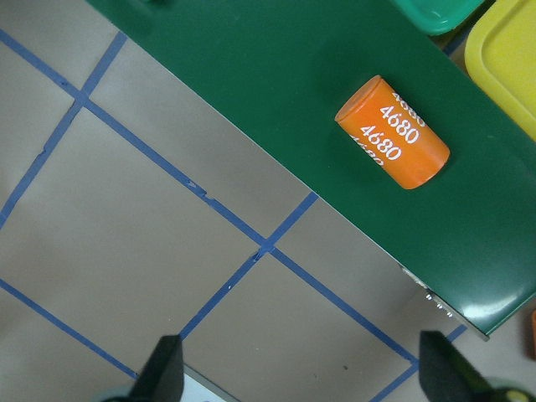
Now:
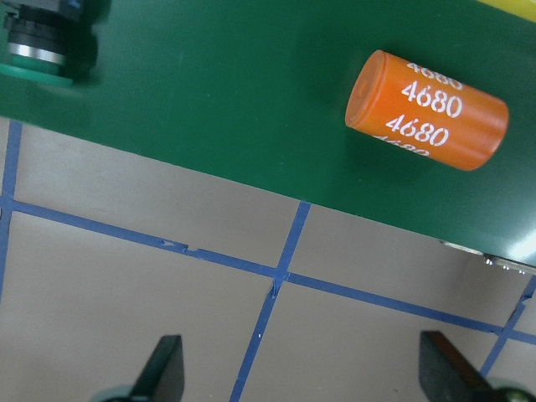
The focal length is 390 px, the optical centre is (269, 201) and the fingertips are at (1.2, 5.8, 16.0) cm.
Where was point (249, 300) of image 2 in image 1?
[234, 255]
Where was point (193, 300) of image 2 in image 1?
[190, 236]
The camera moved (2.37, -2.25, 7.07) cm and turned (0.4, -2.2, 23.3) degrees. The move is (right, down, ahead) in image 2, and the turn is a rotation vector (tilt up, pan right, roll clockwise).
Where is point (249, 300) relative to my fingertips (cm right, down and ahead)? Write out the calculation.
In image 1: (234, 255)
Lens distortion: small
Corrected for the turn = (234, 255) rotated by (-0.4, 2.2, -23.3) degrees = (273, 264)
Parallax in y = 264 − 300 = -36 px
Pixels from centre = 264 − 201 = 63 px
Depth = (focal length × move down − pixels from centre × move ahead) ÷ parallax = (390 × (-2.25) − 63 × 7.07) ÷ (-36) = (-877.5 − 445.41) ÷ (-36) = -1322.91 ÷ (-36) = 36.7 cm
Right of the camera = (x − centre x) × depth ÷ focal length = (249 − 269) × 36.7 ÷ 390 = -1.9 cm
Down from the camera = (y − centre y) × depth ÷ focal length = (300 − 201) × 36.7 ÷ 390 = 9.3 cm
Offset = (right, down, depth) − fingertips = (-1.9, 9.3, 36.7) − (1.2, 5.8, 16.0) = (-3.1, 3.5, 20.7) cm
Between the fingers? no
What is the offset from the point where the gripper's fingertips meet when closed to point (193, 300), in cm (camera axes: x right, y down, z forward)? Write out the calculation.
In image 1: (190, 236)
Lens distortion: small
Corrected for the turn = (190, 236) rotated by (-0.4, 2.2, -23.3) degrees = (226, 264)
Parallax in y = 264 − 300 = -36 px
Pixels from centre = 264 − 201 = 63 px
Depth = (focal length × move down − pixels from centre × move ahead) ÷ parallax = (390 × (-2.25) − 63 × 7.07) ÷ (-36) = (-877.5 − 445.41) ÷ (-36) = -1322.91 ÷ (-36) = 36.7 cm
Right of the camera = (x − centre x) × depth ÷ focal length = (193 − 269) × 36.7 ÷ 390 = -7.2 cm
Down from the camera = (y − centre y) × depth ÷ focal length = (300 − 201) × 36.7 ÷ 390 = 9.3 cm
Offset = (right, down, depth) − fingertips = (-7.2, 9.3, 36.7) − (1.2, 5.8, 16.0) = (-8.4, 3.5, 20.7) cm
Between the fingers? no
